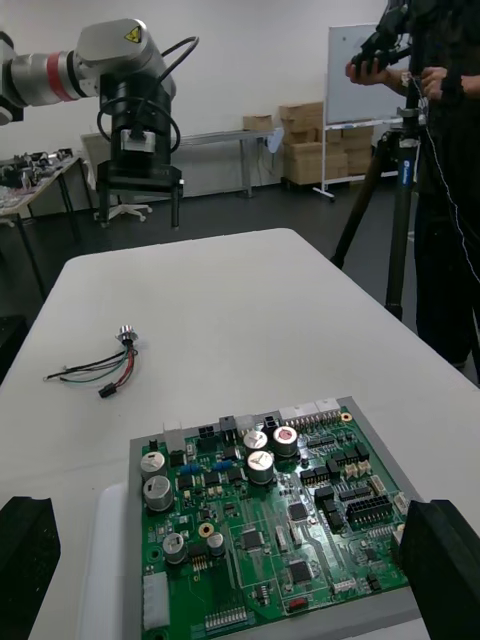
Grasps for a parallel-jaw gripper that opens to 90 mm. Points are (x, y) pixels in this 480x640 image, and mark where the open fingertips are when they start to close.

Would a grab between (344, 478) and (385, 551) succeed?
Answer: No

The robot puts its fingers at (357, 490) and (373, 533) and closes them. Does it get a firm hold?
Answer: Yes

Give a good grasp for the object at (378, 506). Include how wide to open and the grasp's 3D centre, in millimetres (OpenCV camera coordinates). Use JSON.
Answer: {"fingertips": [[357, 493], [380, 528]], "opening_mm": 26, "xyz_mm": [85, 120, 248]}

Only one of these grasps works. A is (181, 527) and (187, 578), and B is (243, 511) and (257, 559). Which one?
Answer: A

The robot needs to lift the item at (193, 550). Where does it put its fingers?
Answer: [[184, 523], [199, 580]]

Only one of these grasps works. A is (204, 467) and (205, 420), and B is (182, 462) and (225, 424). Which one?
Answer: A

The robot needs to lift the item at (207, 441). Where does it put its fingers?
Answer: [[199, 425], [217, 462]]

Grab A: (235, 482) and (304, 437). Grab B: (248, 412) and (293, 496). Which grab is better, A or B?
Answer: A

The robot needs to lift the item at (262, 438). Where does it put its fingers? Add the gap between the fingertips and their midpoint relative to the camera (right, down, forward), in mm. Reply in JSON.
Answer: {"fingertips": [[220, 461], [322, 445]], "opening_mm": 77, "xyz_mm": [28, 98, 291]}

